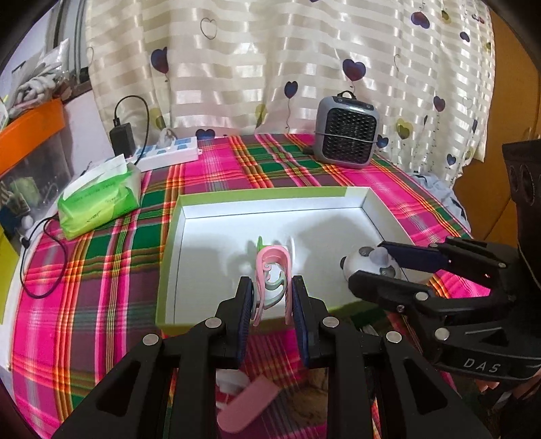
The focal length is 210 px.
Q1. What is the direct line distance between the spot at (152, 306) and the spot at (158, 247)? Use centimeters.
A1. 7

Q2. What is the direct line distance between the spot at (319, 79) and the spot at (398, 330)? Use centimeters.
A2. 51

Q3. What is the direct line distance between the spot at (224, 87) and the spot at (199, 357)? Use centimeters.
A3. 46

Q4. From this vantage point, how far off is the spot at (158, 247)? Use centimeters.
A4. 20

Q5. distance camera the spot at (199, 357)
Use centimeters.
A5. 6

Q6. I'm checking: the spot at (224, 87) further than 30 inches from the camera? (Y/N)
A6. N.

